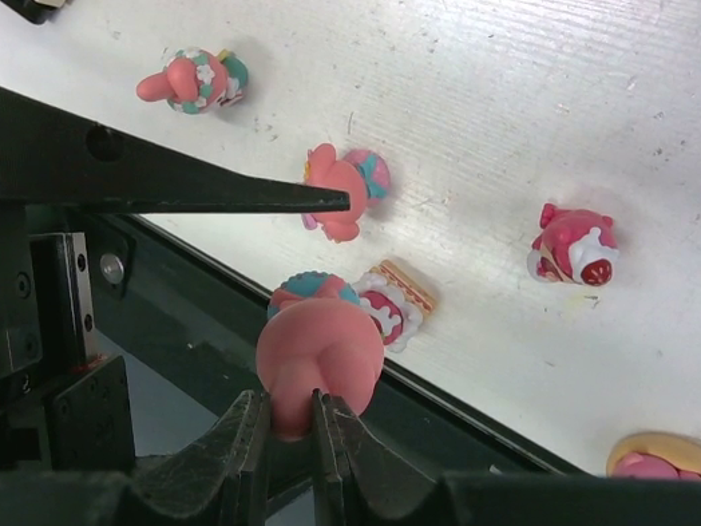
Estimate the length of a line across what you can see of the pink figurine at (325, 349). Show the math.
Real span ≈ 4.1 cm
Endpoints: (257, 369), (379, 334)
Apparent span = √((379 - 257)² + (369 - 334)²) = 127 px
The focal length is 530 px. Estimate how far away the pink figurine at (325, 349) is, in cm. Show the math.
Depth = focal length × real span / apparent span = 530 × 4.1 / 127 = 17.1 cm
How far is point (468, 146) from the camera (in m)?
0.309
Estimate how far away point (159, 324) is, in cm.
50.1
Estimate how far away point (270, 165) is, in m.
0.381
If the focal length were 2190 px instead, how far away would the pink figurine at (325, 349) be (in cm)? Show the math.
Depth = focal length × real span / apparent span = 2190 × 4.1 / 127 = 70.7 cm
